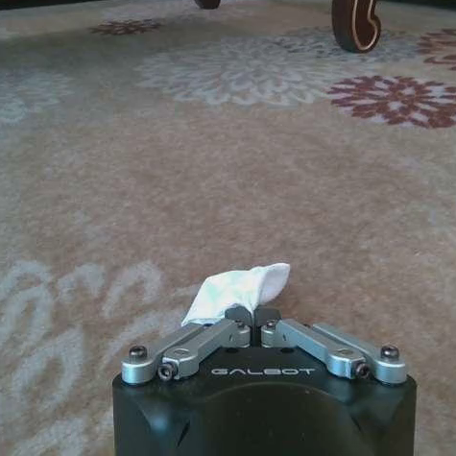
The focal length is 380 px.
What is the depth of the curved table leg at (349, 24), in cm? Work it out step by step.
Actual size ≈ 9.7 cm
Edge pixels: (332, 24), (380, 24)
Size in the image = 380 - 332 = 48 px
Depth = focal length × actual size / size in the image = 380 × 9.7 / 48 = 76.8 cm
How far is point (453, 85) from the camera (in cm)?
58.2
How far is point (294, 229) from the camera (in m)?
0.317
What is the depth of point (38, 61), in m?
0.768
